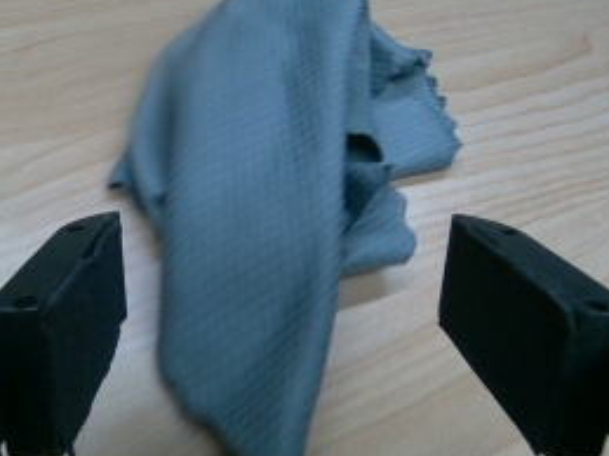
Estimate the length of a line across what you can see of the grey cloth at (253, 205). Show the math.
Actual span: about 8.4 cm
Endpoints: (131, 145), (377, 267)
Apparent span = sqrt((377 - 131)^2 + (267 - 145)^2) = 275 px
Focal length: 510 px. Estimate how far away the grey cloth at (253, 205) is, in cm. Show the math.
Distance from the camera = focal length * actual span / apparent span = 510 * 8.4 / 275 = 15.6 cm
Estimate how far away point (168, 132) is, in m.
0.160
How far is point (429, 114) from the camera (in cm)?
19.8
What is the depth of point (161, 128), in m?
0.162
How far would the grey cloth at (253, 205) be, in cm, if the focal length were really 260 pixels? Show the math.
Distance from the camera = focal length * actual span / apparent span = 260 * 8.4 / 275 = 7.9 cm
